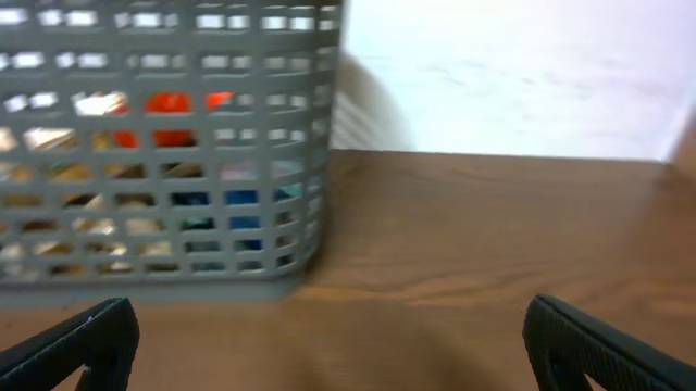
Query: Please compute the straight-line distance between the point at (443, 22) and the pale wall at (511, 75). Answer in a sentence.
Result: The distance is about 13.9 centimetres.
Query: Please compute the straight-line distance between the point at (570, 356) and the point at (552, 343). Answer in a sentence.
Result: The distance is about 0.6 centimetres.
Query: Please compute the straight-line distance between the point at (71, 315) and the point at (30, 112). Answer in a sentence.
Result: The distance is about 18.8 centimetres.
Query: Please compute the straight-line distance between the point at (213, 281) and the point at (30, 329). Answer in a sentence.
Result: The distance is about 15.1 centimetres.
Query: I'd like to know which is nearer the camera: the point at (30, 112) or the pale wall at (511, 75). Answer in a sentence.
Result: The point at (30, 112) is nearer.
